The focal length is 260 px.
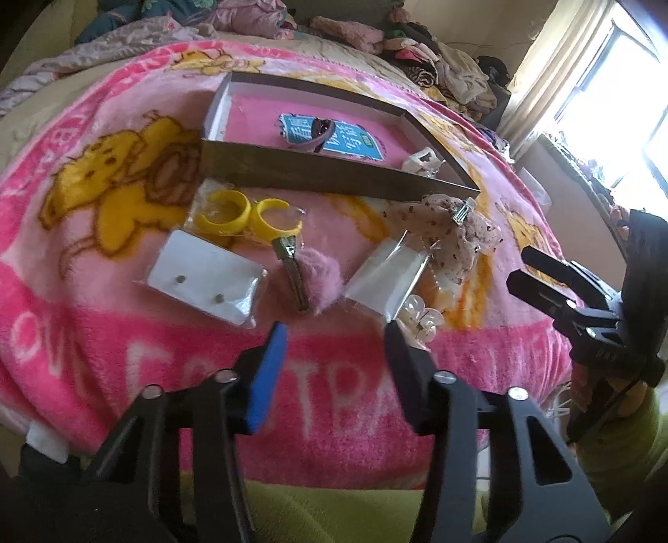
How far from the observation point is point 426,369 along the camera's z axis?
8.0cm

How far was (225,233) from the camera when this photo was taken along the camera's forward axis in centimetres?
15.7

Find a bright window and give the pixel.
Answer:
(618,84)

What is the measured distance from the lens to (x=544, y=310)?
0.121 m

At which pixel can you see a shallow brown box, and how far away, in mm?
(317, 173), 198 mm

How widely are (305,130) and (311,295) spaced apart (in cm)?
21.9

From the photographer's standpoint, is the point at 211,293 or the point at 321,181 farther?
the point at 321,181

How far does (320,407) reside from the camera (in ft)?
0.451

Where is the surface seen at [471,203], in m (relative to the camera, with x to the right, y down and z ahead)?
(0.129, -0.059, 0.212)

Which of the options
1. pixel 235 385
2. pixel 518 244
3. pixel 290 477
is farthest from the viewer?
pixel 518 244

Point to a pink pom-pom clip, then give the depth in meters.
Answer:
(320, 276), 0.146 meters

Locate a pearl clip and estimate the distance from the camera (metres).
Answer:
(422, 322), 0.161 metres

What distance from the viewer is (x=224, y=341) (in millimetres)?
133

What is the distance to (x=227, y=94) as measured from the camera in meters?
0.279

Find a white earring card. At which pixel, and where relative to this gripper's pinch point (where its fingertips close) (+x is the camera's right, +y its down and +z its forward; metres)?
(205, 278), offset (-0.074, -0.028, 0.005)

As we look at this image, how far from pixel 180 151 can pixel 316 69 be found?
48.8 cm

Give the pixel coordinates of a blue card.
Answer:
[334,138]

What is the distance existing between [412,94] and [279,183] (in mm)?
771

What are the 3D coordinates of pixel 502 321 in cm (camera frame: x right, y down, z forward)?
(17.8, 5.8, 22.5)

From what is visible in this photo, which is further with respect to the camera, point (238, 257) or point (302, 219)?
point (302, 219)

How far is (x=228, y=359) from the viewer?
0.130 m

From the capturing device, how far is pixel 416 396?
72 millimetres
